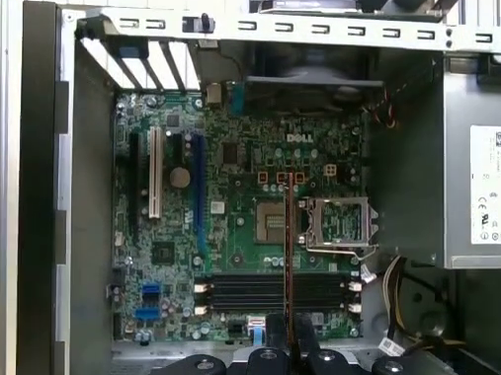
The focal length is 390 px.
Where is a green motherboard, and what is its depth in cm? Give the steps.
Position in the image: (215, 227)
Endpoints: (236, 340), (239, 117)
Size in pixels = sqrt((239 - 236)^2 + (340 - 117)^2) = 223 px
Physical size: about 22.2 cm
Distance = focal length * physical size / size in pixels = 390 * 22.2 / 223 = 38.8 cm
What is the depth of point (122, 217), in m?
0.379
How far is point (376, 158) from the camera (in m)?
0.383
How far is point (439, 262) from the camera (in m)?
0.262
